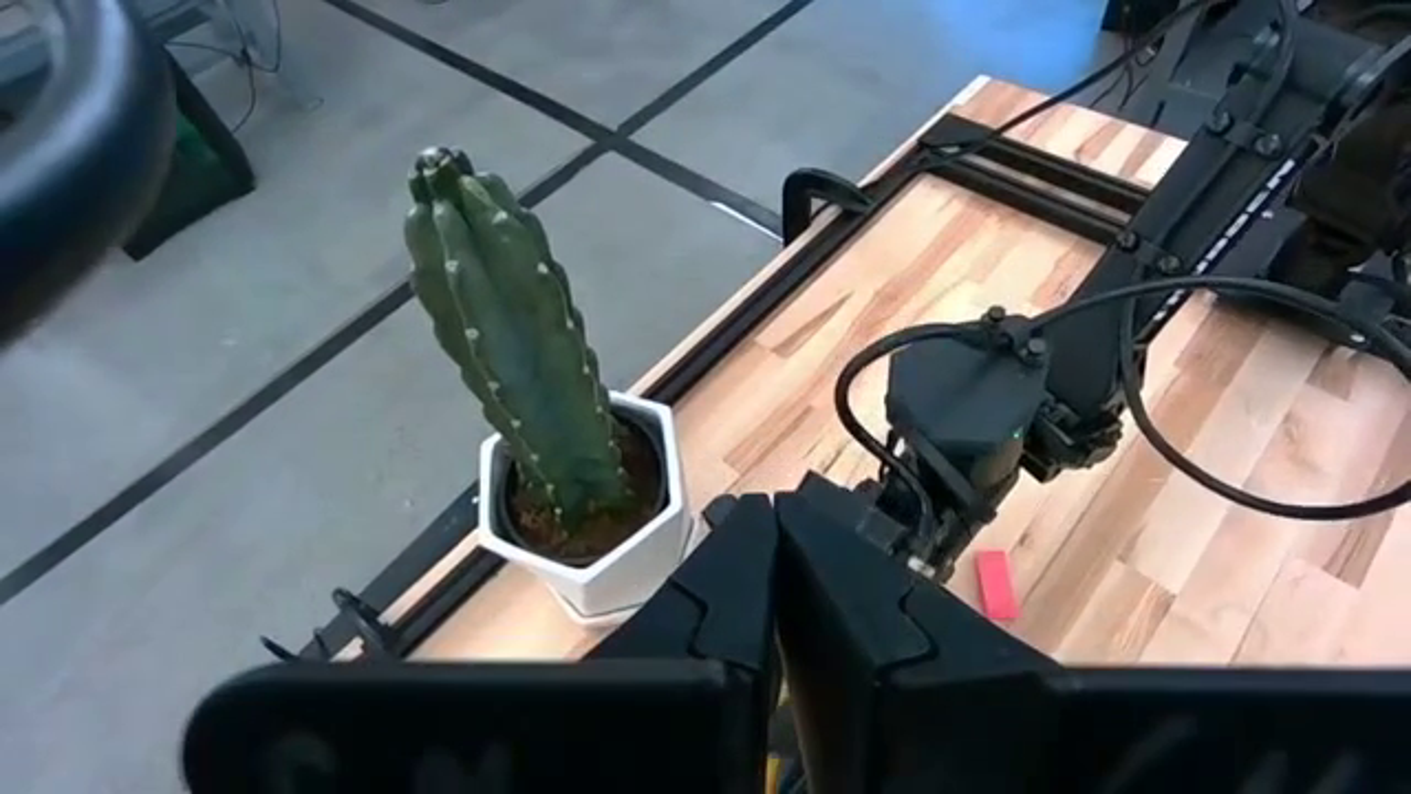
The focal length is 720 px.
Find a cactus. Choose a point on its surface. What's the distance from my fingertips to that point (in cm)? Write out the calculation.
Where the fingertips would meet: at (776, 528), depth ~ 11.0 cm
Cactus: at (488, 274), depth ~ 31.0 cm
Forward = object depth - fingertip depth = 31.0 - 11.0 = 20.0 cm
Right of the fingertips ~ -10.7 cm
Down from the fingertips ~ -7.5 cm
Distance = sqrt(forward**2 + right**2 + down**2) = sqrt(20.0**2 + (-10.7)**2 + (-7.5)**2) = 23.9 cm
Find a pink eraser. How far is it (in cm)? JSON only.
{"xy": [993, 561], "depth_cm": 52.8}
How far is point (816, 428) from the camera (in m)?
0.619
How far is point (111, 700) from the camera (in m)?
1.473
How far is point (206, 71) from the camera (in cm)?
276.7
